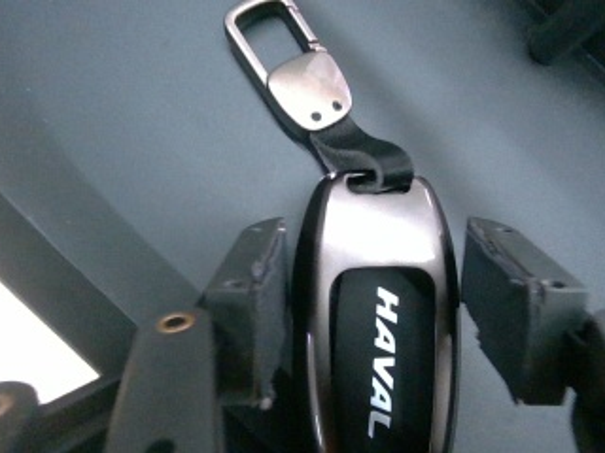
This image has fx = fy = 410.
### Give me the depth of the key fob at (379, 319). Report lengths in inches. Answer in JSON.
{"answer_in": 3.2}

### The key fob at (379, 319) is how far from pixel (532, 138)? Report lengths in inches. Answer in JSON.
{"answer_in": 3.2}

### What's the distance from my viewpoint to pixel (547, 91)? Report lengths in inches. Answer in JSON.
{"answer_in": 4.8}

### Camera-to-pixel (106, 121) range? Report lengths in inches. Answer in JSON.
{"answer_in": 4.7}

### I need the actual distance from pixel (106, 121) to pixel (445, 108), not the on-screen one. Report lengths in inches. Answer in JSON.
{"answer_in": 3.9}

